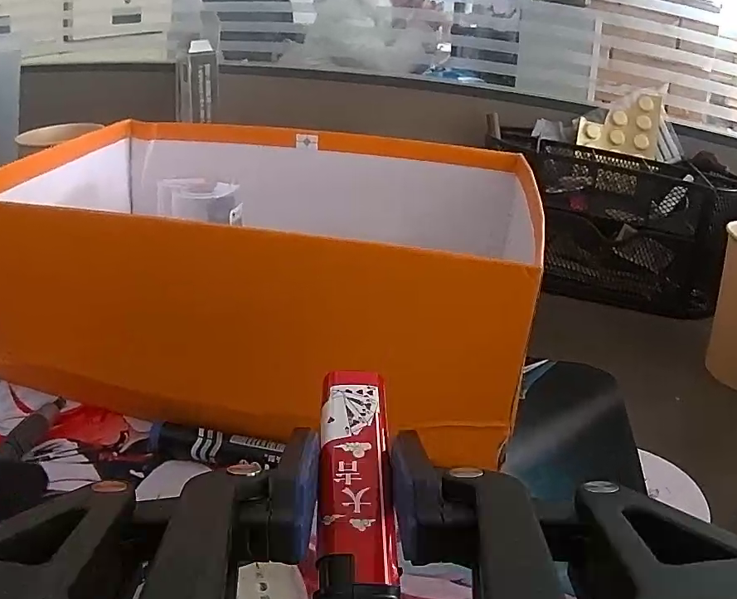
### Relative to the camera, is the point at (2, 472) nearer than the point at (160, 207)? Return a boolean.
True

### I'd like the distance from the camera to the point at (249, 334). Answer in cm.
From the viewpoint of this photo, the point at (249, 334) is 24 cm away.

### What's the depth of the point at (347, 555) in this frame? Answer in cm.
Relative to the camera, the point at (347, 555) sits at a depth of 11 cm.

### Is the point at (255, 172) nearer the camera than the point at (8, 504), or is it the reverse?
From the camera's viewpoint, the closer of the point at (255, 172) and the point at (8, 504) is the point at (8, 504).

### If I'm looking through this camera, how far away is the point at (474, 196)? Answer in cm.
The point at (474, 196) has a depth from the camera of 40 cm.

